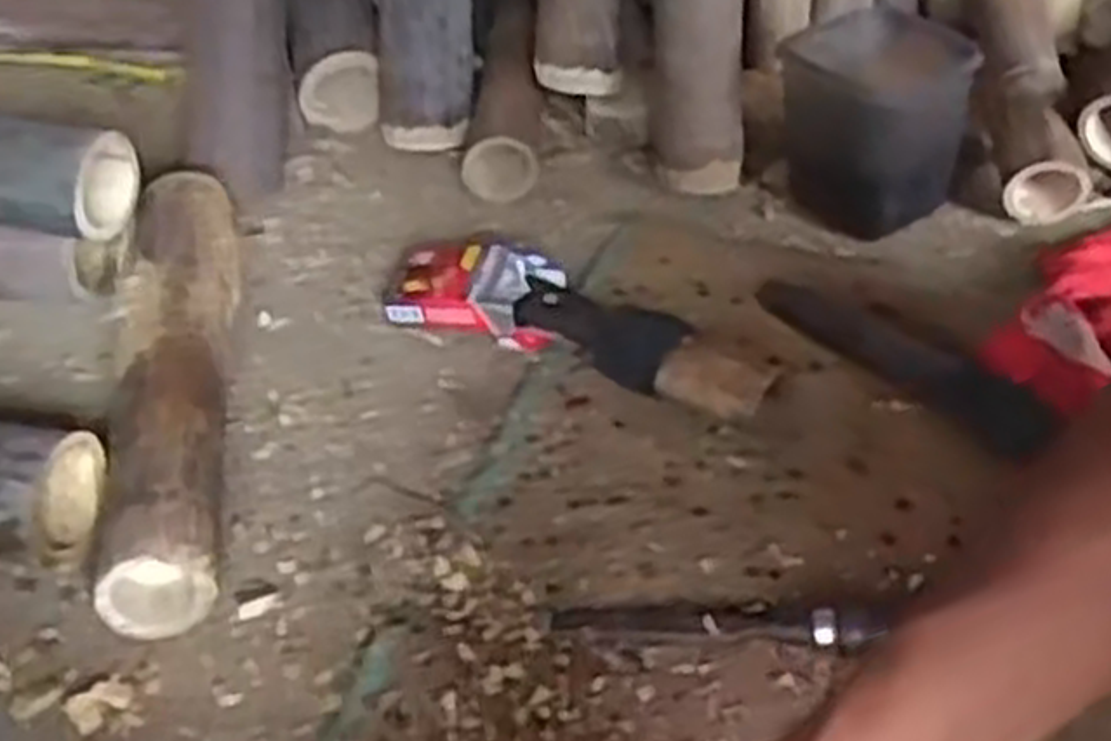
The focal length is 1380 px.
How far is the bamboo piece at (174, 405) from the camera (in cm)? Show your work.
Edge pixels: (183, 170), (151, 640)
Actual size ~ 27.3 cm
Apparent size = sqrt((183 - 151)**2 + (640 - 170)**2) = 471 px
Distance = focal length * actual size / apparent size = 1380 * 27.3 / 471 = 80.0 cm
